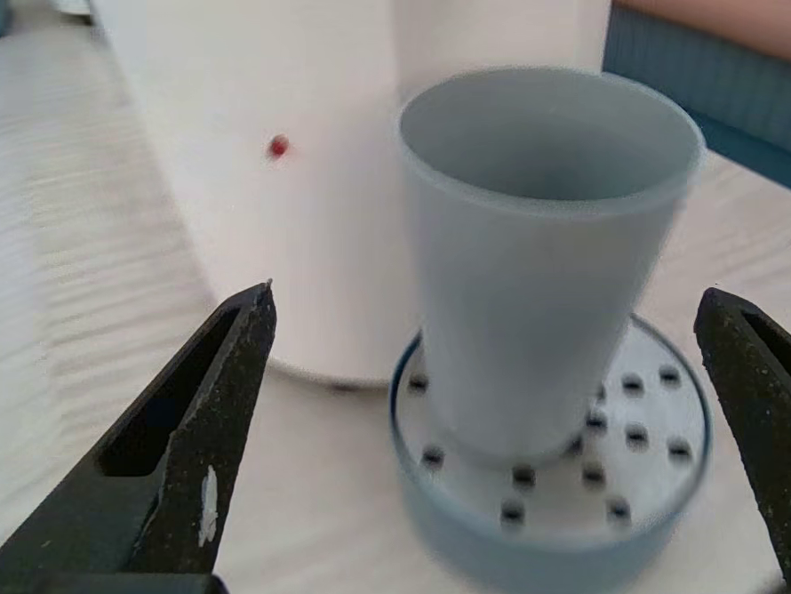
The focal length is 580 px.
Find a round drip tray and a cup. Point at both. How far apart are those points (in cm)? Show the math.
Round drip tray: pixel (551, 527), depth ≈ 20.8 cm
Cup: pixel (555, 152), depth ≈ 19.6 cm
Difference across the image ≈ 13.1 cm
Depth difference = 20.8 - 19.6 = 1.2 cm
Straight-line distance = √(difference across the image² + depth difference²) = √(13.1² + 1.2²) = 13.2 cm
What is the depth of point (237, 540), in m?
0.26
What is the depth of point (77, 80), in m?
0.64
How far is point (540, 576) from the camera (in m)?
0.22
